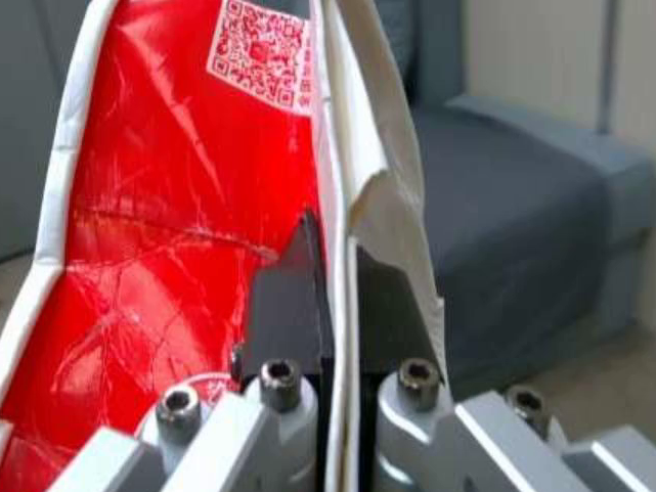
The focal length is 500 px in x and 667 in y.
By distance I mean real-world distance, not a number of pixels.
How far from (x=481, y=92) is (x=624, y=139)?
420mm

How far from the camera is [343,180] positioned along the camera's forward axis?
0.403 ft

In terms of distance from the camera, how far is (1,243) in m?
1.63

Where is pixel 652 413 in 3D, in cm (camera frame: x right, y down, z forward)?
(56.4, 22.1, 91.5)

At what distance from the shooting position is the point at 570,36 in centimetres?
109.0

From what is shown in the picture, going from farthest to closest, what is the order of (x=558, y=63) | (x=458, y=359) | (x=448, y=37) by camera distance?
(x=448, y=37) > (x=558, y=63) > (x=458, y=359)

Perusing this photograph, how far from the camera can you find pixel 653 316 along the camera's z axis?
3.448 feet

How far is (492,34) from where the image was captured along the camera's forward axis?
1.29 m

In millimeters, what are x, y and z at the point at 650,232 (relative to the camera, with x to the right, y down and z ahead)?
(614, -18, 1013)

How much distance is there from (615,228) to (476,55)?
57.3 centimetres

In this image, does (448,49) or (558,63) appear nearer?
(558,63)

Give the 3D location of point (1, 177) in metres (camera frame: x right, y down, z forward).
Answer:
(-1.107, -0.176, 1.598)

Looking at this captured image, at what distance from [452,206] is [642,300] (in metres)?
0.46

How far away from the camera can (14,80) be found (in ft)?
5.06

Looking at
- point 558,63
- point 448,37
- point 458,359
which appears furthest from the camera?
point 448,37

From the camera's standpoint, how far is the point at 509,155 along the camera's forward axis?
1.04 m

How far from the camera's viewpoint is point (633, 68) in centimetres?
98.0

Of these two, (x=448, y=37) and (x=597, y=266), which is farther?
(x=448, y=37)

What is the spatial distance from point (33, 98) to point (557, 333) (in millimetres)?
1610

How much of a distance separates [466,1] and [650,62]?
51.9 centimetres

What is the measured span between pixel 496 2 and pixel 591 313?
620 millimetres

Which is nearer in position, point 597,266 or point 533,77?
point 597,266

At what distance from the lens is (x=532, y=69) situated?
3.940 ft
